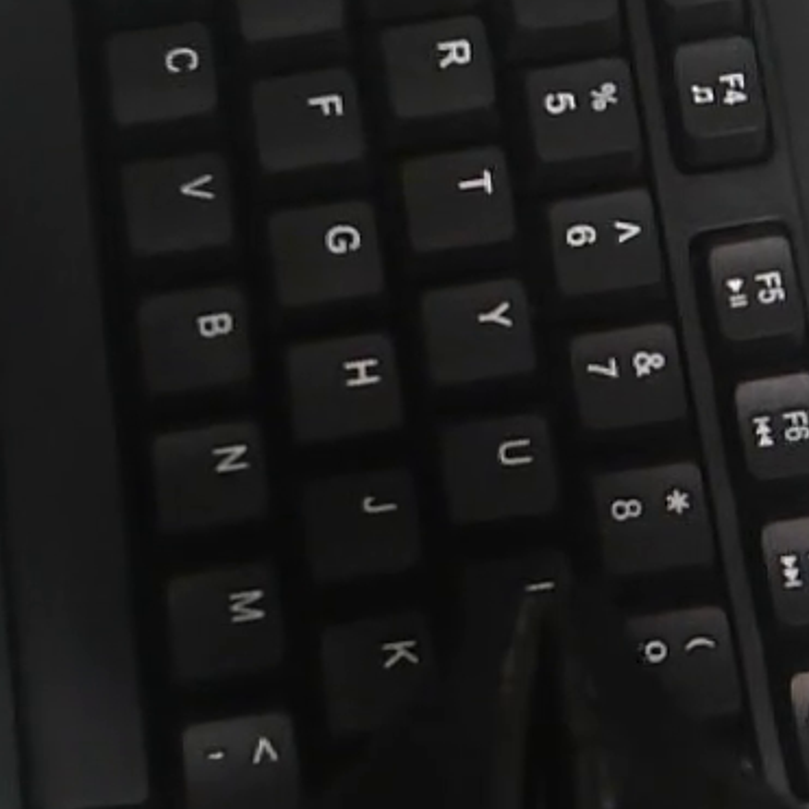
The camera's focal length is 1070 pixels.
- Should the jaws be shifted right to match up with the keyboard at [341, 245]?
- nope
- After going 7 centimeters forward, am I still short of the keyboard at [341, 245]?
- nope
- Find the gripper-frame vertical offset from the pointing axis to the keyboard at [341, 245].
- up 4.4 centimeters
